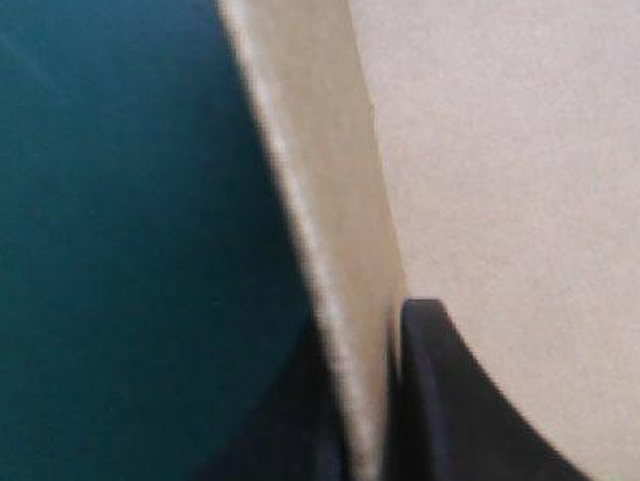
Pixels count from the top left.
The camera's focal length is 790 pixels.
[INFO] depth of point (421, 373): 4 inches.
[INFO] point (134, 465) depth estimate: 8 inches.
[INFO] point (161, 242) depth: 7 inches.
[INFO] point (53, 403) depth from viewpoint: 7 inches.
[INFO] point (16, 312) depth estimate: 7 inches.
